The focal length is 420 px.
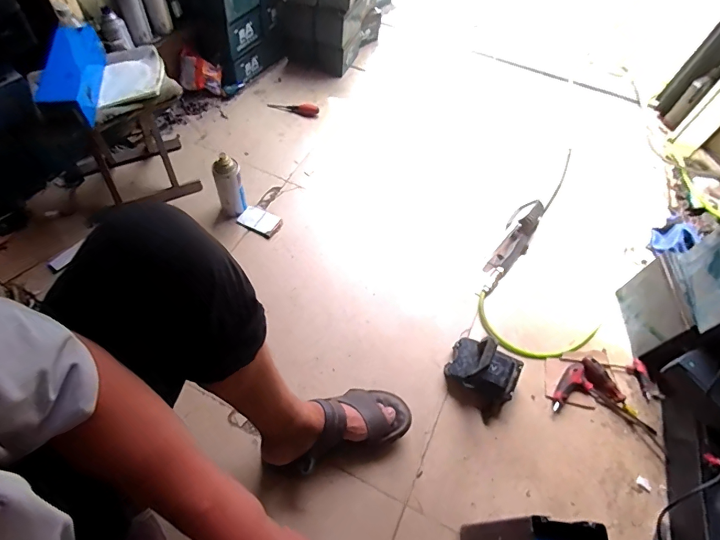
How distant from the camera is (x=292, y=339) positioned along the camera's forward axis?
905mm

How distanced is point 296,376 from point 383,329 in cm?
22.7

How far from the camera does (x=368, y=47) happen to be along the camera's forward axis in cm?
164.3

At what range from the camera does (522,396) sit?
2.957ft

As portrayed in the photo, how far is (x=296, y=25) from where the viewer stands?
142.0cm

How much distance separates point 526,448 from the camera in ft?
2.767

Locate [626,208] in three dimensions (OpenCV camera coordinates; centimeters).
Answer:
(74.9, -17.1, 125.4)

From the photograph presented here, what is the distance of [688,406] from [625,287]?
0.311 meters

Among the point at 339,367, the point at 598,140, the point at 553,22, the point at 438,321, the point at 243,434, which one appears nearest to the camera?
the point at 243,434

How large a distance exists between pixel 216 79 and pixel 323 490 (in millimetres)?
1228

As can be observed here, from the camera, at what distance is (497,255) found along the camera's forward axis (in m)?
1.082

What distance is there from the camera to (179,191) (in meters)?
1.115

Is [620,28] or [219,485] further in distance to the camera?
[620,28]

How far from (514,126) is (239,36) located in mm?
922

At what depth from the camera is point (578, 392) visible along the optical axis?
91.9 centimetres

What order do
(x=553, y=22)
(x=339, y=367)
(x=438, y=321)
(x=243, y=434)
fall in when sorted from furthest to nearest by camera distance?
(x=553, y=22), (x=438, y=321), (x=339, y=367), (x=243, y=434)

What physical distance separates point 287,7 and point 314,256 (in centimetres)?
89.4

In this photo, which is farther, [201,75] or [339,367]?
[201,75]

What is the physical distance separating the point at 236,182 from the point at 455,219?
597 mm

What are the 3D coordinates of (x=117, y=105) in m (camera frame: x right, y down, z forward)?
(-0.502, -0.337, 0.843)

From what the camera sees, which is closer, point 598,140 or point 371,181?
point 371,181

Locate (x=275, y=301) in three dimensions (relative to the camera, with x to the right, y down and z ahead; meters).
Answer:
(-0.200, 0.076, 0.958)

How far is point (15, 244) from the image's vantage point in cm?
99.4
